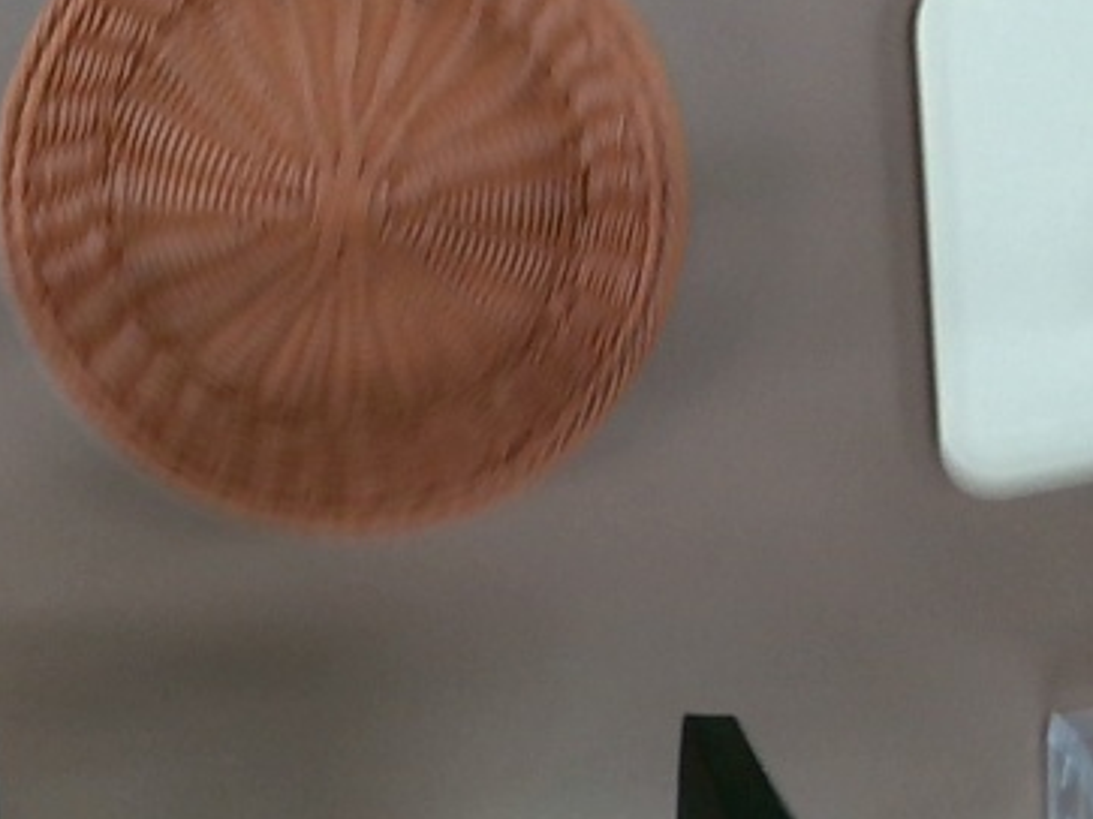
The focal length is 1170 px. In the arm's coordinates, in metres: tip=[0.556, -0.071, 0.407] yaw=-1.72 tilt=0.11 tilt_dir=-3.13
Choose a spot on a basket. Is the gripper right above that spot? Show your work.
Basket: pixel (341, 155)
Going straight down, the gripper lands at: (387, 243)
Gap right in the picture ≈ -0.019 m
Gap up in the picture ≈ 0.042 m
Picture right, in the arm's axes = (cos(yaw), sin(yaw)) = (cos(-1.72), sin(-1.72)) = (-0.149, -0.989)
Picture up, in the arm's axes = (-sin(yaw), cos(yaw)) = (0.989, -0.149)
Move = gap right × picture right + gap up × picture up = -0.019 × (-0.149, -0.989) + 0.042 × (0.989, -0.149) = (0.044, 0.013) m
Target = tip + move = (0.556, -0.071) + (0.044, 0.013) = (0.600, -0.058) m
Length of the move = √(0.044² + 0.013²) = 0.046 m
Lined up (within 0.02 m)? 0.046 ≥ 0.02, so no
